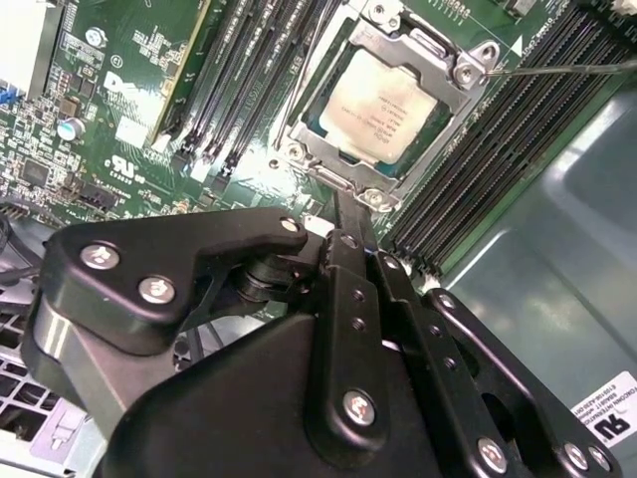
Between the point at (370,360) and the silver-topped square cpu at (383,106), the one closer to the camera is the point at (370,360).
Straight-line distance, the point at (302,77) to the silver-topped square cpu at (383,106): 3.9 cm.
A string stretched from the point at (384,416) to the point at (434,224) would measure 16.2 cm.
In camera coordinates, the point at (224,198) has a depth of 20.9 cm.
